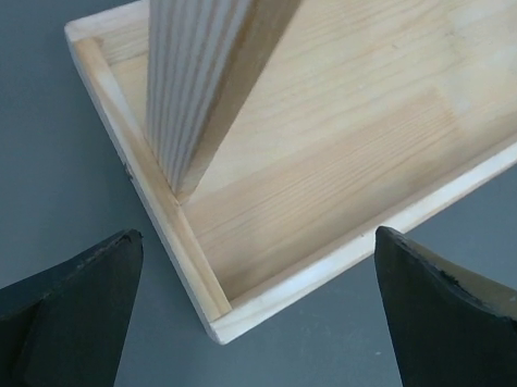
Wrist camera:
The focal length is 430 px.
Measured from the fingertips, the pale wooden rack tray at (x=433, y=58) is 350 millimetres away.
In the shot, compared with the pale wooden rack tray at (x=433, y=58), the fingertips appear lower.
